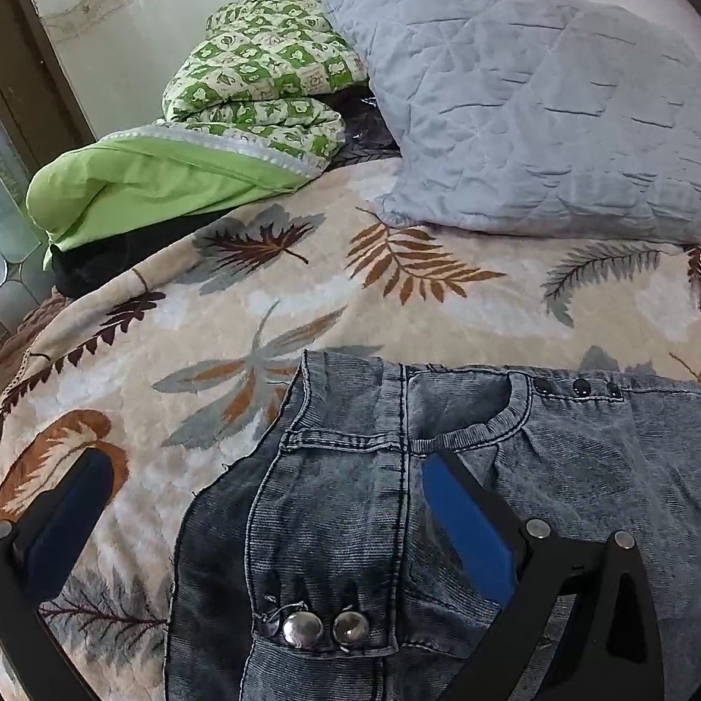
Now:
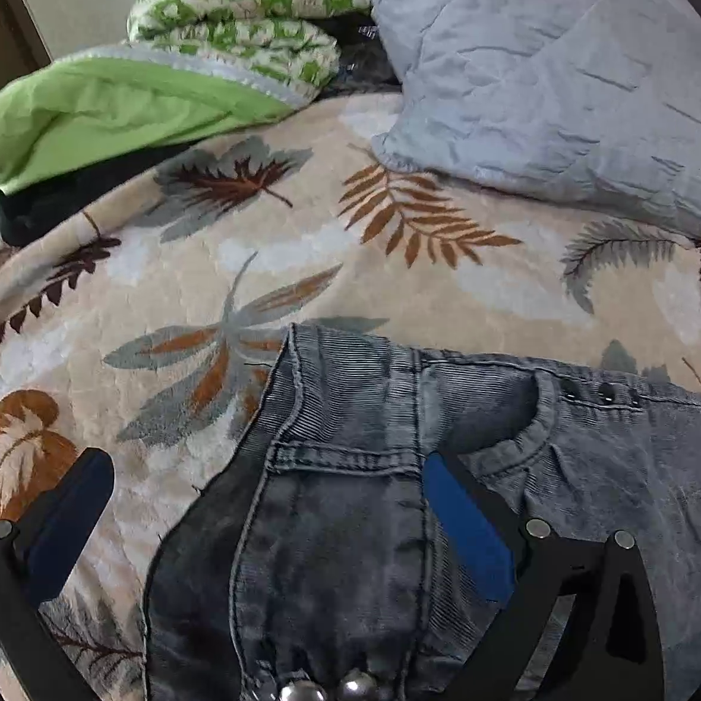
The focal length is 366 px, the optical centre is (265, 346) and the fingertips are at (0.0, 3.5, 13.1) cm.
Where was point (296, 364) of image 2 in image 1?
[306, 376]
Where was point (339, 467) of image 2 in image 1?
[336, 445]
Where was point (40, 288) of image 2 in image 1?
[95, 331]
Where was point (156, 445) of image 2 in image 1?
[194, 448]
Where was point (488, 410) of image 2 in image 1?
[465, 406]
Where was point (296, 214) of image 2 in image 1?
[312, 269]
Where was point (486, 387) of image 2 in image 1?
[464, 388]
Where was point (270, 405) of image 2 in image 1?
[287, 412]
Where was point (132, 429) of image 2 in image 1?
[175, 437]
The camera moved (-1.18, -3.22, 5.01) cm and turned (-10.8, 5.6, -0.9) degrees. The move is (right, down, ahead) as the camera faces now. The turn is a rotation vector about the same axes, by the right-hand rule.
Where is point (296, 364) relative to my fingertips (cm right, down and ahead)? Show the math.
Match in image 1: (306, 376)
Lens distortion: small
With the camera's turn undone = (306, 376) rotated by (10.8, -5.6, 0.9) degrees = (270, 307)
Parallax in y = 307 - 364 = -57 px
Pixels from centre = 307 - 346 = -39 px
Depth = (focal length * move down - pixels from centre * move ahead) / parallax = (366 * (-3.22) - (-39) * 5.01) / (-57) = (-1178.52 - (-195.39)) / (-57) = -983.13 / (-57) = 17.2 cm
Right of the camera = (x - centre x) * depth / focal length = (296 - 265) * 17.2 / 366 = 1.5 cm
Down from the camera = (y - centre y) * depth / focal length = (364 - 346) * 17.2 / 366 = 0.8 cm
Offset = (right, down, depth) - fingertips = (1.5, 0.8, 17.2) - (0.0, 3.5, 13.1) = (1.5, -2.7, 4.1) cm
Between the fingers? no
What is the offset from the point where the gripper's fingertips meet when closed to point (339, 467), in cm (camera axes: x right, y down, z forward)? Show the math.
Match in image 1: (336, 445)
Lens distortion: small
With the camera's turn undone = (336, 445) rotated by (10.8, -5.6, 0.9) degrees = (297, 374)
Parallax in y = 374 - 467 = -93 px
Pixels from centre = 374 - 346 = 28 px
Depth = (focal length * move down - pixels from centre * move ahead) / parallax = (366 * (-3.22) - 28 * 5.01) / (-93) = (-1178.52 - 140.28) / (-93) = -1318.8 / (-93) = 14.2 cm
Right of the camera: about 3.0 cm
Down from the camera: about 5.0 cm
Offset = (right, down, depth) - fingertips = (3.0, 5.0, 14.2) - (0.0, 3.5, 13.1) = (3.0, 1.5, 1.1) cm
Between the fingers? maybe
